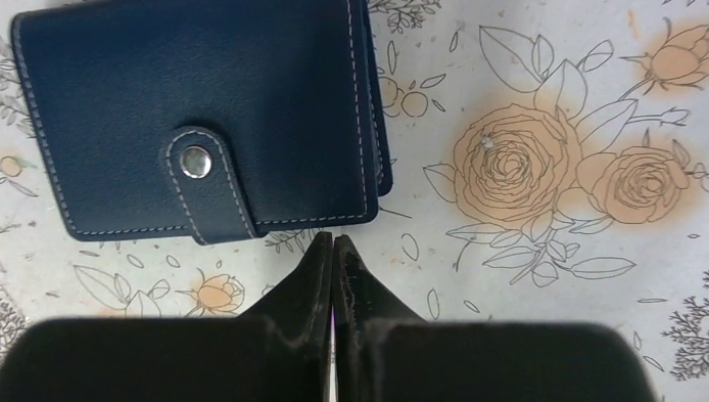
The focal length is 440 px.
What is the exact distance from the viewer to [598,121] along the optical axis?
5.45 inches

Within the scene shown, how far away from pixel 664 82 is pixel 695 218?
0.047m

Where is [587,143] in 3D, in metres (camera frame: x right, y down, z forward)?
(0.073, -0.018, 0.141)

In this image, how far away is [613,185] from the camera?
14.5 centimetres

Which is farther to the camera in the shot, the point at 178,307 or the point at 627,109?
the point at 178,307

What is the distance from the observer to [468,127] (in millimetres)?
142

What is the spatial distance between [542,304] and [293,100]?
0.113 meters

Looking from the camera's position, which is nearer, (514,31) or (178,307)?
(514,31)

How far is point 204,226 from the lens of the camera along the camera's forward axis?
5.42 inches

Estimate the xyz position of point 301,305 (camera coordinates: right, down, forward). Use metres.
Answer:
(-0.010, 0.020, 0.085)

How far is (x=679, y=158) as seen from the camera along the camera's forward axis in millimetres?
141

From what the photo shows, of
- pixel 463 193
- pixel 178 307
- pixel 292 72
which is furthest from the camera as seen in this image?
pixel 178 307

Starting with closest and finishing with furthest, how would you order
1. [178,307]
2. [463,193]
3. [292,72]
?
[292,72], [463,193], [178,307]

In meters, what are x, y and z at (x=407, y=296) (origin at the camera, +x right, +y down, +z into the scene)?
(0.019, 0.035, 0.164)

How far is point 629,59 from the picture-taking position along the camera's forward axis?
5.19 inches

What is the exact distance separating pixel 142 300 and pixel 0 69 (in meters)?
0.097

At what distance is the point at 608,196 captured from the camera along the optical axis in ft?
0.481

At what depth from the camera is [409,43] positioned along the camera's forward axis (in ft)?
0.440

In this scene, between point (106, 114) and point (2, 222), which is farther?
point (2, 222)

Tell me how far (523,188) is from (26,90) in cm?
15.9

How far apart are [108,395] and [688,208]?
6.72 inches

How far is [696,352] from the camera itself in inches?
6.45
